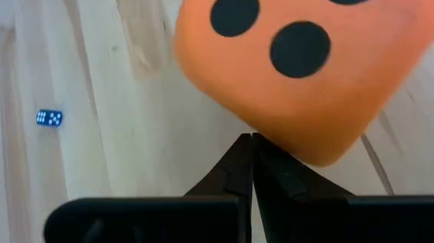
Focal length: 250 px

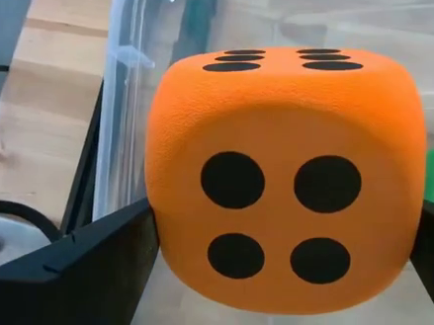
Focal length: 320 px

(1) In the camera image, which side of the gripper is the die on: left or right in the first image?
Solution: Left.
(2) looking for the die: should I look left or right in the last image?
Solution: Right.
